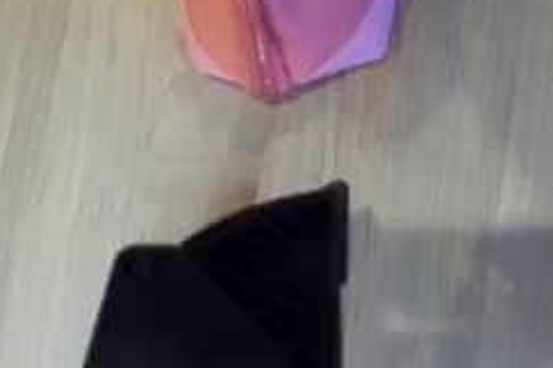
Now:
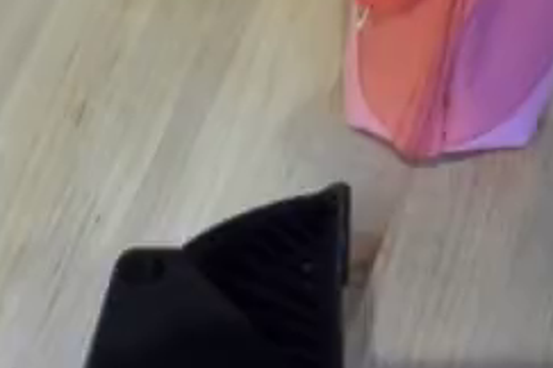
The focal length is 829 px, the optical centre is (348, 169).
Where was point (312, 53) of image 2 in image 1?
[149, 1]
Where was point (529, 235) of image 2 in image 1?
[403, 150]
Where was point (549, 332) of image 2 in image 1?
[439, 246]
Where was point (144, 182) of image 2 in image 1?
[2, 174]
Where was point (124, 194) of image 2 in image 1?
out of view
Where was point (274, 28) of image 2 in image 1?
out of view
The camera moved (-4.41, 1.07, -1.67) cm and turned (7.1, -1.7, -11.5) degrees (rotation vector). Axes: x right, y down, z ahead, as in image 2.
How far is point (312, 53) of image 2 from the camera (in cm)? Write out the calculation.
Match in image 1: (149, 1)
Lens distortion: small
Without the rotation = (149, 1) rotated by (-7.1, 1.7, 11.5) degrees = (205, 73)
Parallax in x = 205 - 312 = -107 px
Pixels from centre = 205 - 348 = -143 px
Depth = (focal length * move right - pixels from centre * move ahead) / parallax = (829 * (-4.41) - (-143) * (-1.67)) / (-107) = (-3655.89 - 238.81) / (-107) = -3894.7 / (-107) = 36.4 cm
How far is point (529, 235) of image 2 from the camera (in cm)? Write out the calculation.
Match in image 1: (403, 150)
Lens distortion: small
Without the rotation = (403, 150) rotated by (-7.1, 1.7, 11.5) degrees = (420, 266)
Parallax in x = 420 - 529 = -109 px
Pixels from centre = 420 - 348 = 72 px
Depth = (focal length * move right - pixels from centre * move ahead) / parallax = (829 * (-4.41) - 72 * (-1.67)) / (-109) = (-3655.89 - (-120.24)) / (-109) = -3535.65 / (-109) = 32.4 cm
